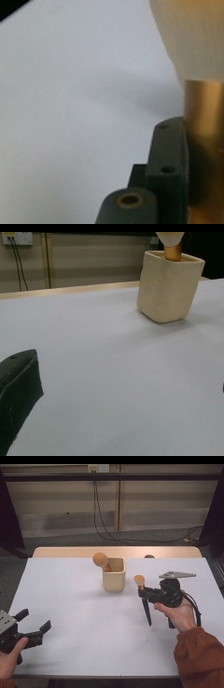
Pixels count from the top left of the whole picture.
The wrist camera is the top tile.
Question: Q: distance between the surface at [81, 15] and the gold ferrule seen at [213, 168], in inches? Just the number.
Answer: 15.8

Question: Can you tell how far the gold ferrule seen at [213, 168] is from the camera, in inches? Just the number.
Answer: 3.1

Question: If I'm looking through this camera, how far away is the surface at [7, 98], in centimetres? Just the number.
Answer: 38.6

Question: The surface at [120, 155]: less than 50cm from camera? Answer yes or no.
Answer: yes

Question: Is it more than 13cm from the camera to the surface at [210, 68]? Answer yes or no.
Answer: no

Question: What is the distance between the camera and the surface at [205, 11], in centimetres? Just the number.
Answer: 7.3

